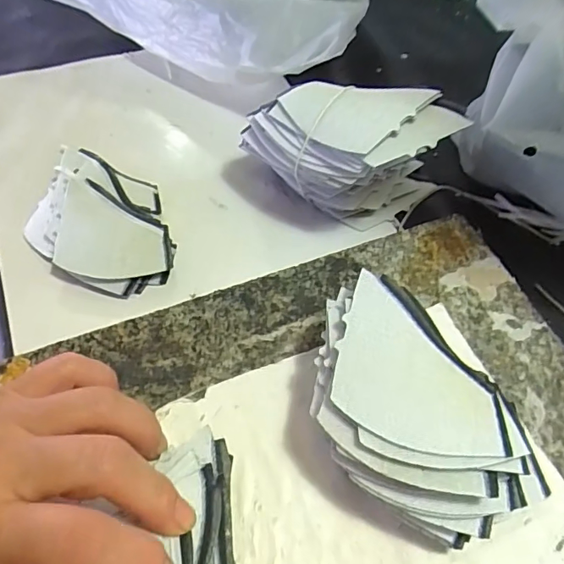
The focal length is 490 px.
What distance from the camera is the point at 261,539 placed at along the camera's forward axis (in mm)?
217

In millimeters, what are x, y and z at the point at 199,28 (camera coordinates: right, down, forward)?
(-66, -202, 387)

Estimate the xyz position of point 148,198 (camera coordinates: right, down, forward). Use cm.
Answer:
(-9.5, -6.0, 34.7)

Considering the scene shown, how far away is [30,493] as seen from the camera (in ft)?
0.568

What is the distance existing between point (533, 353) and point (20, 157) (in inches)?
15.46

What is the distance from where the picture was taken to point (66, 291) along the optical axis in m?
0.316

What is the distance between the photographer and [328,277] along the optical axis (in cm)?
28.9

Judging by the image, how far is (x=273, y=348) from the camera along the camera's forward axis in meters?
0.266

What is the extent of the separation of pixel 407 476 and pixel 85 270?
8.79 inches

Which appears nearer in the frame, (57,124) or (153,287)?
(153,287)

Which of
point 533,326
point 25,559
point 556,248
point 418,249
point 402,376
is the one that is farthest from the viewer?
point 556,248

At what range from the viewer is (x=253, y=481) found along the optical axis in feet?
0.759

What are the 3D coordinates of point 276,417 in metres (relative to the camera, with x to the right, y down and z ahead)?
(-0.003, 0.069, 0.247)

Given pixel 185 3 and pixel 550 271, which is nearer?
pixel 550 271

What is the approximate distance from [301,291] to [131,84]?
0.279m

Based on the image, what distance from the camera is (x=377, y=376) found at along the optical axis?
205 millimetres

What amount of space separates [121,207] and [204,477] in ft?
0.635

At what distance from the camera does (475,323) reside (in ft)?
0.900

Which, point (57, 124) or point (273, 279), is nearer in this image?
point (273, 279)

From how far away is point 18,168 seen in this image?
1.245 ft

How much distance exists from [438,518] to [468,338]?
106mm

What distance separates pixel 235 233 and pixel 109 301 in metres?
0.102

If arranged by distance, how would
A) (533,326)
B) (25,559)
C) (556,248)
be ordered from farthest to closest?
(556,248) > (533,326) > (25,559)
